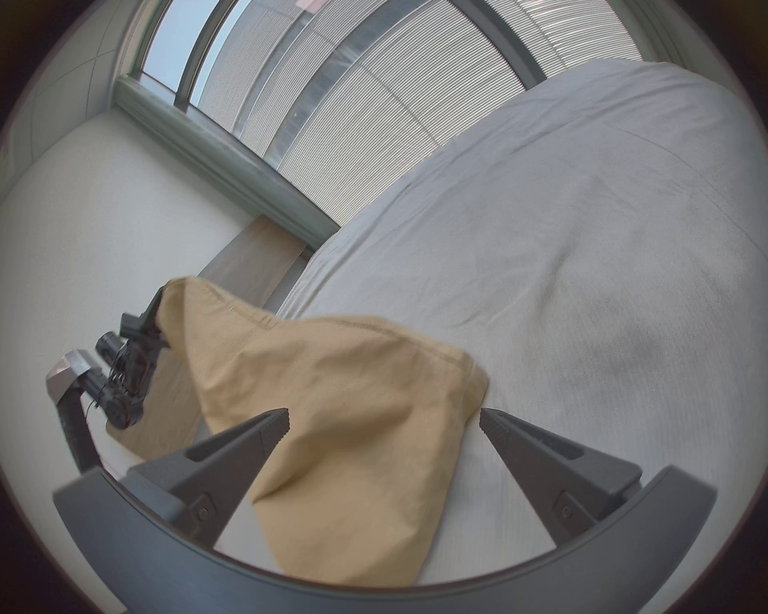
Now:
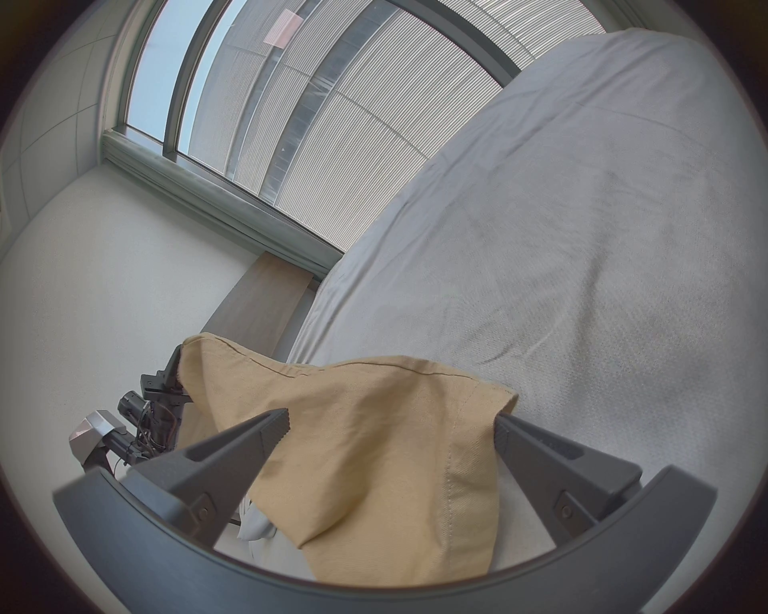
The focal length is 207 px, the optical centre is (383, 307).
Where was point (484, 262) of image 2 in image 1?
[468, 242]
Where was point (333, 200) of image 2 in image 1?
[338, 172]
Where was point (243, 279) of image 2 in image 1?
[236, 239]
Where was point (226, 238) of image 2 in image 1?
[225, 196]
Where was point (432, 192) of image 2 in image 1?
[435, 177]
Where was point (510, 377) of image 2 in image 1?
[472, 340]
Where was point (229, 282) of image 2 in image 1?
[222, 241]
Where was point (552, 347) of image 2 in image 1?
[513, 316]
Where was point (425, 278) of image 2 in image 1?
[413, 253]
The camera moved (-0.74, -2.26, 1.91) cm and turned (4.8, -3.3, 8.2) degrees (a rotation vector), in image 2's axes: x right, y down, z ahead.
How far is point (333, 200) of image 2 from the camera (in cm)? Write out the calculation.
In image 1: (338, 172)
Lens distortion: too large to triangulate
Depth: about 114.3 cm
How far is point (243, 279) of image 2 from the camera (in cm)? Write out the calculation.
In image 1: (236, 239)
Lens distortion: too large to triangulate
Depth: about 112.3 cm
